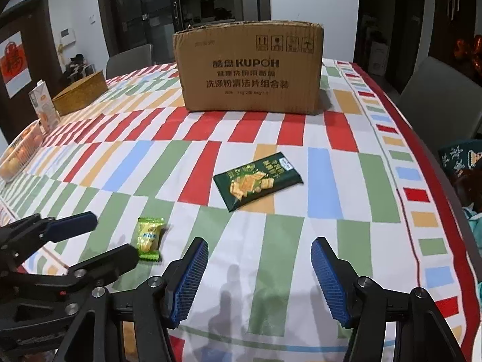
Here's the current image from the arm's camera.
If the dark green snack packet at (259,178) and the cardboard box at (265,65) were each laid flat in a case, which would need the shorter case, the dark green snack packet at (259,178) or the cardboard box at (265,65)? The dark green snack packet
If a robot planned a grasp for the cardboard box at (265,65) assuming it was the size of the dark green snack packet at (259,178), would it overestimate or underestimate the object's width? Underestimate
